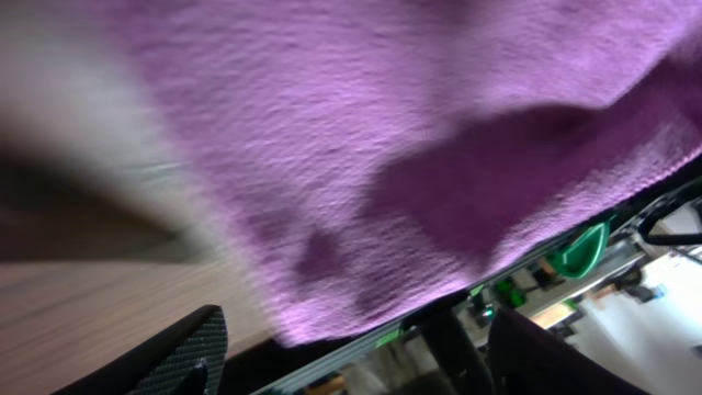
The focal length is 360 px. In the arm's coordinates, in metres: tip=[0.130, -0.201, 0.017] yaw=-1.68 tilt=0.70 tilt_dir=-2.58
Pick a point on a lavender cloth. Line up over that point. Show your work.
Lavender cloth: pixel (408, 133)
Where the gripper would land: (306, 233)
Gap right in the image ≈ 0.031 m
Gap up in the image ≈ 0.033 m
Image right, in the arm's axes = (cos(yaw), sin(yaw)) = (cos(-1.68), sin(-1.68)) = (-0.109, -0.994)
Image up, in the arm's axes = (-sin(yaw), cos(yaw)) = (0.994, -0.109)
Move = gap right · image right + gap up · image up = 0.031 · (-0.109, -0.994) + 0.033 · (0.994, -0.109) = (0.029, -0.034) m
Goal = tip + move = (0.130, -0.201) + (0.029, -0.034) = (0.159, -0.235) m
Length of the move = √(0.029² + (-0.034)²) = 0.045 m
Lined up before the move (within 0.02 m)? 0.045 ≥ 0.02, so no
